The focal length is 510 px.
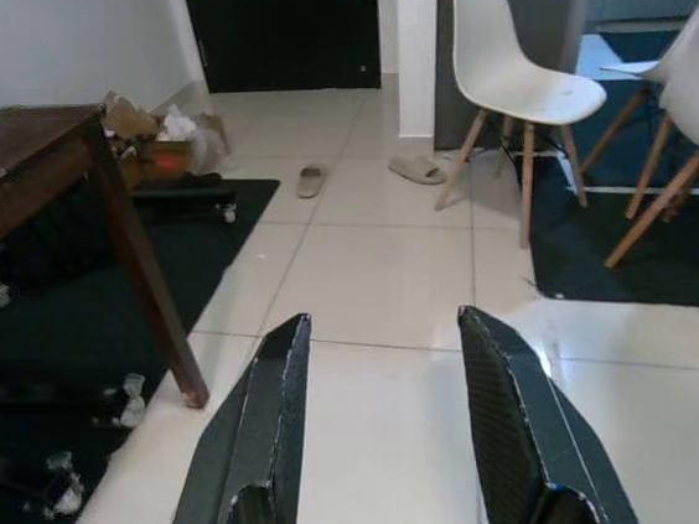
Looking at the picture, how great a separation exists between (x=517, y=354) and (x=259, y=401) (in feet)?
0.140

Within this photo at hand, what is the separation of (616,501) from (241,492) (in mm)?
49

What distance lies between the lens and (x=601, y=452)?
7.2cm

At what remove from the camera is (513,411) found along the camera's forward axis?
7.9 centimetres

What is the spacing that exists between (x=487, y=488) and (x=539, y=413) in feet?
0.062

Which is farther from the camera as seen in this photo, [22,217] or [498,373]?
[22,217]

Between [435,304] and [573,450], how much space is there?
1.190 meters

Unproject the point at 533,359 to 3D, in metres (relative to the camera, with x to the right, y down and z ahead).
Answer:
(0.031, 0.016, 0.086)

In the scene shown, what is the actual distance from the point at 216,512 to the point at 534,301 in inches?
49.32

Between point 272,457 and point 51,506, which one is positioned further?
point 51,506

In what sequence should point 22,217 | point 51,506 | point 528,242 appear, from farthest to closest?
point 528,242
point 51,506
point 22,217

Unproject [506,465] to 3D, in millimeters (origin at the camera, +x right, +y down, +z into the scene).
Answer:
(24, 32, 79)

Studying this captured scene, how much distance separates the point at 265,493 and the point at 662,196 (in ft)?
4.548

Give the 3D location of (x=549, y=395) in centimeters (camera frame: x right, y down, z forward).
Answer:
(3.1, 2.1, 7.9)

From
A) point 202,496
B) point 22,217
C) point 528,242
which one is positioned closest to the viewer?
point 202,496

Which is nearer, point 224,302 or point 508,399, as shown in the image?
point 508,399

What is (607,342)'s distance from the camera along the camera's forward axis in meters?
1.103

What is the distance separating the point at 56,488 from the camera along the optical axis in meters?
0.820

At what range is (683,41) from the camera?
1087 millimetres

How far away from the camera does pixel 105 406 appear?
925mm

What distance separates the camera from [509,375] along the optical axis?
0.081 meters

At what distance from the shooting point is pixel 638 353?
1070 mm

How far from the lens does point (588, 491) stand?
0.066 meters
